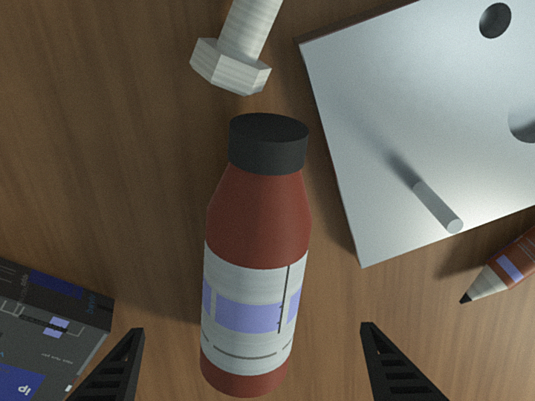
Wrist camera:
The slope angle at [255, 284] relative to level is 9°.
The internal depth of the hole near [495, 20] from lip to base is 0.9 cm.
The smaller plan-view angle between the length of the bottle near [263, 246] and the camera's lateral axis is 84°.
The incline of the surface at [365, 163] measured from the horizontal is 0°.
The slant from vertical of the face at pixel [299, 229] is 49°.
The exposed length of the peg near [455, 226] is 3.2 cm.
